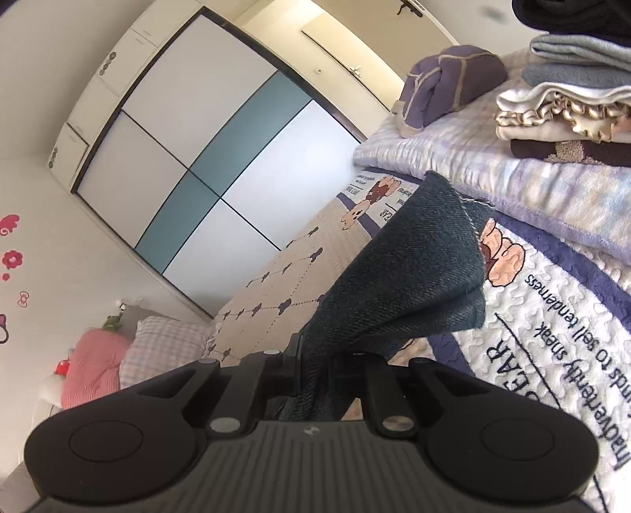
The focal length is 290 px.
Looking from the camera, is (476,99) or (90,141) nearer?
(476,99)

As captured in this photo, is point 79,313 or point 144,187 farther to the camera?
point 144,187

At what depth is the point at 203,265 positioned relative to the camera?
6.630ft

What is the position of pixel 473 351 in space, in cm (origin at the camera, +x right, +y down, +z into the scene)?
(17.8, 9.1, 27.7)

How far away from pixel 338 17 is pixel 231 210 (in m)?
1.925

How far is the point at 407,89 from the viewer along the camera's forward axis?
0.796 m

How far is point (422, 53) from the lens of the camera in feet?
5.126

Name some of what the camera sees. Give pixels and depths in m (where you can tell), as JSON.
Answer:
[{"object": "purple blanket", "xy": [513, 178], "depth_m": 0.318}, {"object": "jeans", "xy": [414, 276]}]

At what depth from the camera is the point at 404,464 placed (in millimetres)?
43

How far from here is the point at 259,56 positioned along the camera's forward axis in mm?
1469

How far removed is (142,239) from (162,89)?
3.611 ft

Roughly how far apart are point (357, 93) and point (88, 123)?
9.410 ft

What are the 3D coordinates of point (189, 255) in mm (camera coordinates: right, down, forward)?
(-875, -86, 1993)

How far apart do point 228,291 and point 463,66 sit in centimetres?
197.5

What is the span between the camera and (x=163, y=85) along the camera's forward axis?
1.497 metres

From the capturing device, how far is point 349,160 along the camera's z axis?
175.3 centimetres

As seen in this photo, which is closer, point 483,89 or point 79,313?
point 483,89

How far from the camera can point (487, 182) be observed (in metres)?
0.380
